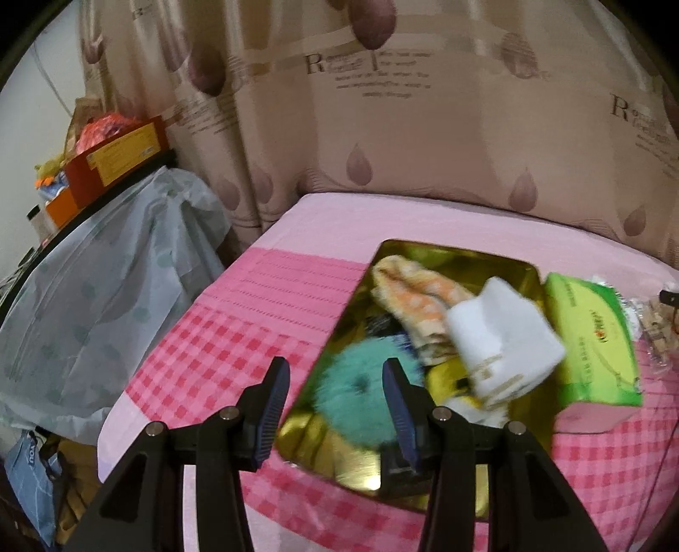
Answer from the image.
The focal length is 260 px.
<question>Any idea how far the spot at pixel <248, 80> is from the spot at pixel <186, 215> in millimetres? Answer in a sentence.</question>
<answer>The vector from the spot at pixel <248, 80> to the spot at pixel <186, 215> has a length of 457 millimetres.</answer>
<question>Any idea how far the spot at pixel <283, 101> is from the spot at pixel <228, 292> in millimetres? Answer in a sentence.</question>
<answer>The vector from the spot at pixel <283, 101> to the spot at pixel <228, 292> has a length of 374 millimetres.</answer>
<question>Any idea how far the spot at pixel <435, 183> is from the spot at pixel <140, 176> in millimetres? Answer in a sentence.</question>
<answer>The vector from the spot at pixel <435, 183> to the spot at pixel <140, 176> has a length of 733 millimetres.</answer>
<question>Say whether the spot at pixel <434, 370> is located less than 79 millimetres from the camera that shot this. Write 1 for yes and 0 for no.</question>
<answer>0</answer>
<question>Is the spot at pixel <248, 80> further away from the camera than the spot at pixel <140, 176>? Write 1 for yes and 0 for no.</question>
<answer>0</answer>
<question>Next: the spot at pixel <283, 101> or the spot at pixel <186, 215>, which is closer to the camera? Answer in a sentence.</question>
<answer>Measured from the camera, the closer of the spot at pixel <283, 101> and the spot at pixel <186, 215> is the spot at pixel <283, 101>.</answer>
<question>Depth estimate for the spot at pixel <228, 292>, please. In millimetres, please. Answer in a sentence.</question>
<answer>The spot at pixel <228, 292> lies at roughly 342 millimetres from the camera.</answer>
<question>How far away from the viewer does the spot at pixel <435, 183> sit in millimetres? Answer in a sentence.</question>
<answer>Looking through the camera, the spot at pixel <435, 183> is about 422 millimetres away.</answer>
